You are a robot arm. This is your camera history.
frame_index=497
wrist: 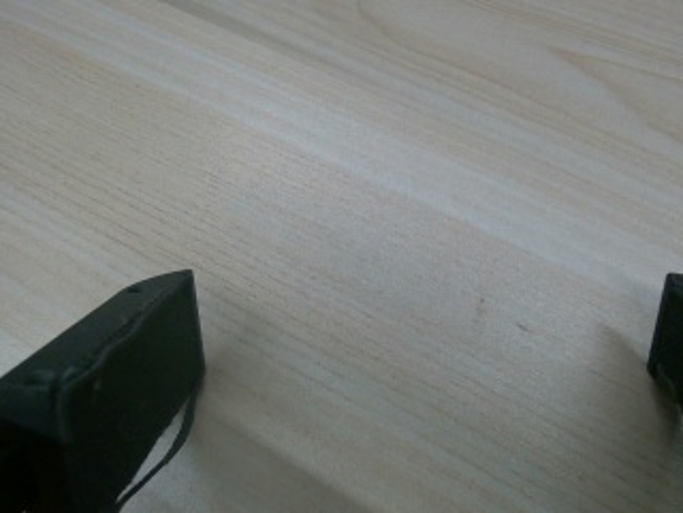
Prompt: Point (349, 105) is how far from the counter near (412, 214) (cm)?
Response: 4

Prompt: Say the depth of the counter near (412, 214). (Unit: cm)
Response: 11

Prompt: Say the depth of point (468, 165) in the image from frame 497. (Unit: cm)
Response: 12

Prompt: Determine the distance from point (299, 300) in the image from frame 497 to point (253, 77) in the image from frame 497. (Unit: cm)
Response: 7

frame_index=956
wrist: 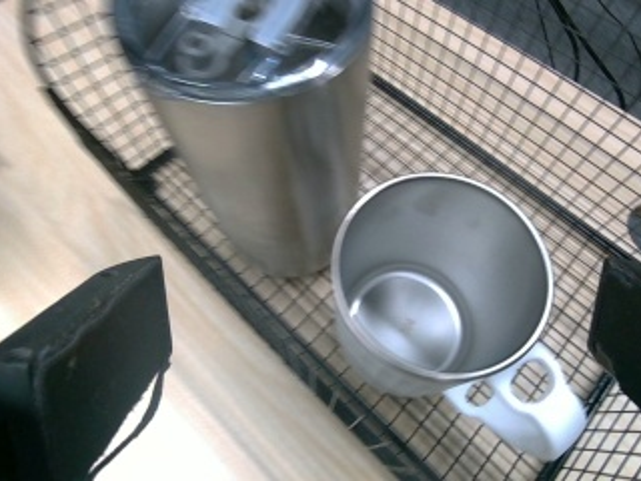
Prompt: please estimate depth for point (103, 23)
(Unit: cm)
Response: 39

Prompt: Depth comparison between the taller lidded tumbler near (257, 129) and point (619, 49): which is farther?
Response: point (619, 49)

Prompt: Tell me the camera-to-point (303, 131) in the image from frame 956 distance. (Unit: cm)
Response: 15

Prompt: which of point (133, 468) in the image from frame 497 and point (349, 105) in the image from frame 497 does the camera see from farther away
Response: point (349, 105) in the image from frame 497

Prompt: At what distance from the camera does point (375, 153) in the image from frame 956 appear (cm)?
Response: 33

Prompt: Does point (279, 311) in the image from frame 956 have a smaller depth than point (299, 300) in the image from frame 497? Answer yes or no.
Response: No

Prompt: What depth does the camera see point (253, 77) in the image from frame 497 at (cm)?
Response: 14

